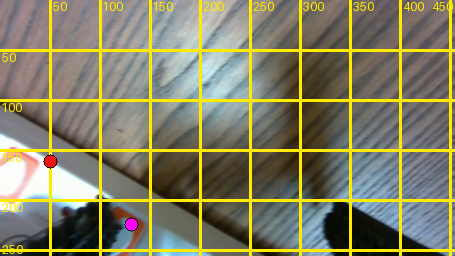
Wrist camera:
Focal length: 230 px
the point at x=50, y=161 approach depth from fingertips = 1.5 cm
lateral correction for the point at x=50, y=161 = Left
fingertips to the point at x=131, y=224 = Left: 4.1 cm, down: 1.0 cm, forward: 0.2 cm
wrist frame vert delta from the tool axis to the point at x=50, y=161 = Up: 1.4 cm
